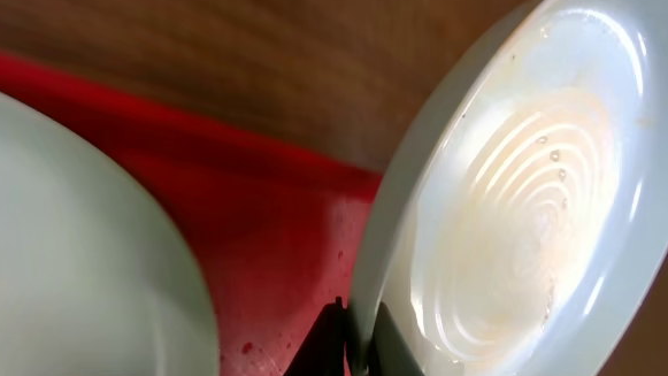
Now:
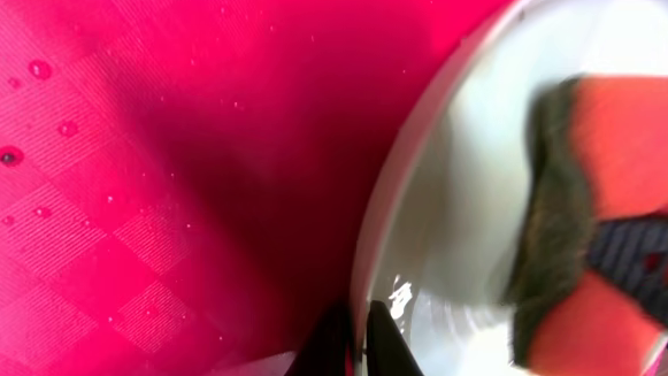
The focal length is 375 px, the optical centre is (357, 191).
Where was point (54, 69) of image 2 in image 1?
out of view
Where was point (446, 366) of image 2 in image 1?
out of view
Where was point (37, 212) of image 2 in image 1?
out of view
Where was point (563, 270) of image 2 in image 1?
out of view
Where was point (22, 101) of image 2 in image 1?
out of view
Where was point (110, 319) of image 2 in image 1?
out of view
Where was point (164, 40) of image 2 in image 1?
out of view
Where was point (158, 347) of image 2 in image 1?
out of view
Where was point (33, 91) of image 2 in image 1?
out of view
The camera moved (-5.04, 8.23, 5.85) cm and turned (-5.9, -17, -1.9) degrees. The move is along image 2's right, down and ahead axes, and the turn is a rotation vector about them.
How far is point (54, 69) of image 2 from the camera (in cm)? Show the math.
Same point in image 1: out of view, so can't triangulate
Depth by eye ≈ 5.7 cm
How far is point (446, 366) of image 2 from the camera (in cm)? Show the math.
Same point in image 1: out of view, so can't triangulate
Depth by eye ≈ 12.7 cm
